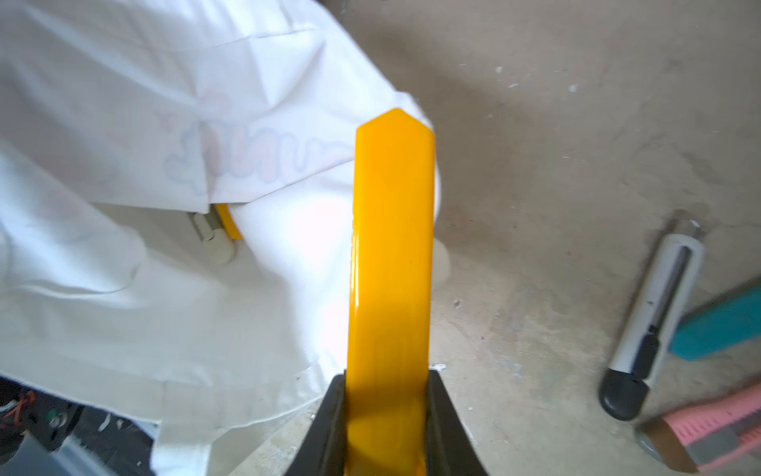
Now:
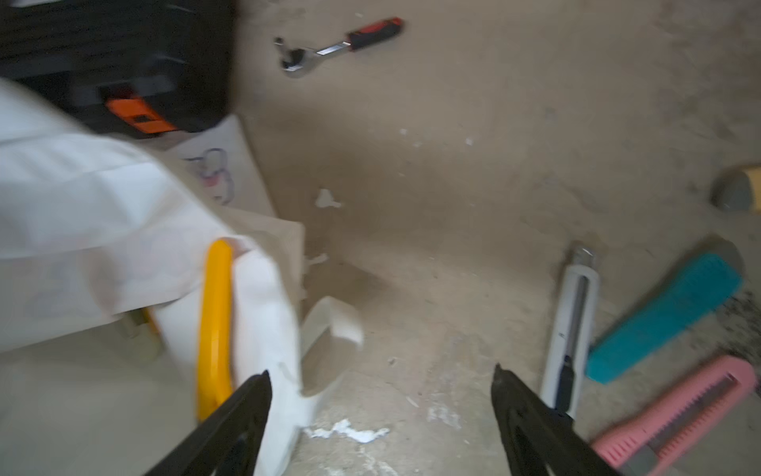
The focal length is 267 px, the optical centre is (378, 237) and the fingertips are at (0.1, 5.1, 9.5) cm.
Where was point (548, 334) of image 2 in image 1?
[631, 301]
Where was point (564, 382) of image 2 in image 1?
[645, 351]
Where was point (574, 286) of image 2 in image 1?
[674, 256]
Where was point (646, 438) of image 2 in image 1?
[730, 420]
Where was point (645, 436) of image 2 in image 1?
[729, 418]
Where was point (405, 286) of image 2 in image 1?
[480, 231]
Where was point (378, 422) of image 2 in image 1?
[436, 357]
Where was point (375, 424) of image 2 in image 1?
[432, 359]
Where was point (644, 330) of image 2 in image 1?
[747, 313]
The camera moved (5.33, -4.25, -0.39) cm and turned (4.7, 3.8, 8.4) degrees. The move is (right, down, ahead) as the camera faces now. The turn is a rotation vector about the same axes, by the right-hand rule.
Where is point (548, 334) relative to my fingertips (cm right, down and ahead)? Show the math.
Same point in image 1: (631, 301)
Lens distortion: small
Without the rotation = (631, 301) rotated by (-4.7, -3.8, -8.4) degrees = (611, 285)
Disparity in x = 611 - 548 = 63 px
Pixels from centre = 611 - 378 = 233 px
Depth = (focal length * move right - pixels from centre * move ahead) / disparity = (267 * 5.33 - 233 * (-0.39)) / 63 = (1423.11 - (-90.87)) / 63 = 1513.98 / 63 = 24.0 cm
Right of the camera ≈ 15.3 cm
Down from the camera ≈ 8.1 cm
Offset = (right, down, depth) - fingertips = (15.3, 8.1, 24.0) - (0.1, 5.1, 9.5) = (15.2, 3.0, 14.5) cm
Would the fingertips close on that exact spot? no
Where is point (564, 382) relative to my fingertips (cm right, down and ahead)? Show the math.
Same point in image 1: (645, 351)
Lens distortion: small
Without the rotation = (645, 351) rotated by (-4.7, -3.8, -8.4) degrees = (634, 331)
Disparity in x = 634 - 564 = 70 px
Pixels from centre = 634 - 378 = 256 px
Depth = (focal length * move right - pixels from centre * move ahead) / disparity = (267 * 5.33 - 256 * (-0.39)) / 70 = (1423.11 - (-99.84)) / 70 = 1522.95 / 70 = 21.8 cm
Right of the camera ≈ 15.2 cm
Down from the camera ≈ 11.1 cm
Offset = (right, down, depth) - fingertips = (15.2, 11.1, 21.8) - (0.1, 5.1, 9.5) = (15.1, 6.0, 12.3) cm
Would the fingertips close on that exact spot? no
